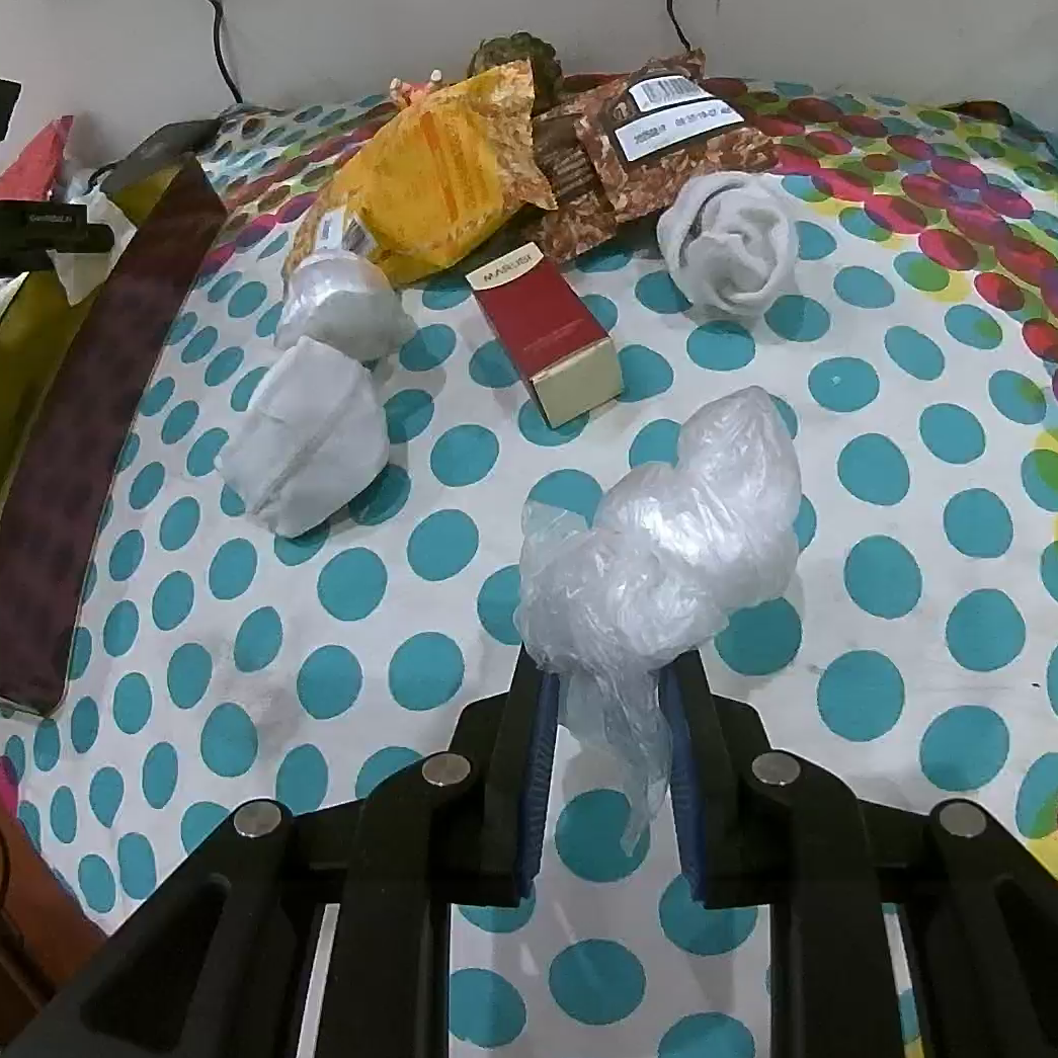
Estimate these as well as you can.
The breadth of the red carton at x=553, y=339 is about 1.2 in.
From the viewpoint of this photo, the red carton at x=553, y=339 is 7.4 in away.
